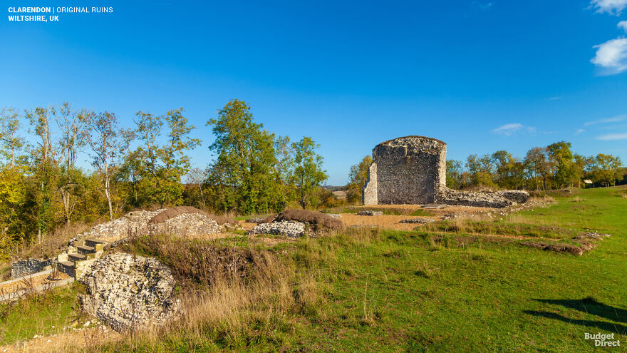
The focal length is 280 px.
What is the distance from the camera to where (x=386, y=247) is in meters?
9.03

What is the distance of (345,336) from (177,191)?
965 inches

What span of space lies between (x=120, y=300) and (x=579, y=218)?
764 inches

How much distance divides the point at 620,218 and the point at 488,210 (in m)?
6.56

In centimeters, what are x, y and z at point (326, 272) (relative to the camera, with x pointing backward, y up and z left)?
(-718, -247, -34)

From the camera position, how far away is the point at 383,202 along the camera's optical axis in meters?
29.2

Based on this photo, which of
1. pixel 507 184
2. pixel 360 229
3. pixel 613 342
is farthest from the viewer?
pixel 507 184

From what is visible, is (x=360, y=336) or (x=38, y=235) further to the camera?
(x=38, y=235)

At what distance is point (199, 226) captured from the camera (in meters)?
14.4

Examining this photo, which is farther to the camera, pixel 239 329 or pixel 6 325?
pixel 6 325

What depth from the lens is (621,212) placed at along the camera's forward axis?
569 inches

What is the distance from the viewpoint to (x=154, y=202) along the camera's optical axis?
80.4 feet

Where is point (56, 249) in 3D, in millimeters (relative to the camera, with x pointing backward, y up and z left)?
(-13055, -3447, 12066)

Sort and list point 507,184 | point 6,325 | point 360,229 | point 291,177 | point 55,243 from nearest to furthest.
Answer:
point 6,325 < point 360,229 < point 55,243 < point 291,177 < point 507,184

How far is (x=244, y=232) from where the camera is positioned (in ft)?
42.8

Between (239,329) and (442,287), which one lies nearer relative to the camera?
(239,329)

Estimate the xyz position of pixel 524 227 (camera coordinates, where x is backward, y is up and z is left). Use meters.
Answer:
(-10.44, -1.93, -7.93)

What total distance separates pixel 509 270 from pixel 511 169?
50431 mm

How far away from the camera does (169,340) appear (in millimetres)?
4625

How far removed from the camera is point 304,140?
32094mm

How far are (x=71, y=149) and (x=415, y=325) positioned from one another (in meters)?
32.3

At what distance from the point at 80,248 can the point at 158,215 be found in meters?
3.77

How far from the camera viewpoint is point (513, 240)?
28.3 feet
